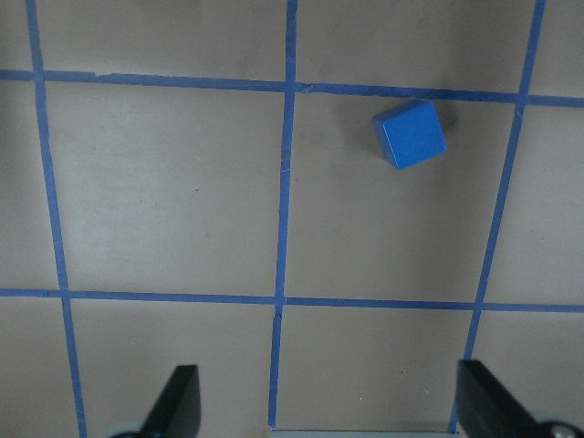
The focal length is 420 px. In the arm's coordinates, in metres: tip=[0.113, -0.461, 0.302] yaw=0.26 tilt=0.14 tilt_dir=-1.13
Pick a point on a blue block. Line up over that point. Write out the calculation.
Blue block: at (408, 131)
Spot straight below the gripper: (297, 202)
Gap right in the picture ≈ 0.101 m
Gap up in the picture ≈ 0.075 m
Picture right, in the arm's axes = (cos(yaw), sin(yaw)) = (cos(0.26), sin(0.26)) = (0.966, 0.257)
Picture up, in the arm's axes = (-sin(yaw), cos(yaw)) = (-0.257, 0.966)
Move = gap right × picture right + gap up × picture up = 0.101 × (0.966, 0.257) + 0.075 × (-0.257, 0.966) = (0.078, 0.098) m
New position = tip + move = (0.113, -0.461) + (0.078, 0.098) = (0.191, -0.363) m
Distance to move = √(0.078² + 0.098²) = 0.125 m
Lined up before the move (within 0.02 m)? 0.125 ≥ 0.02, so no
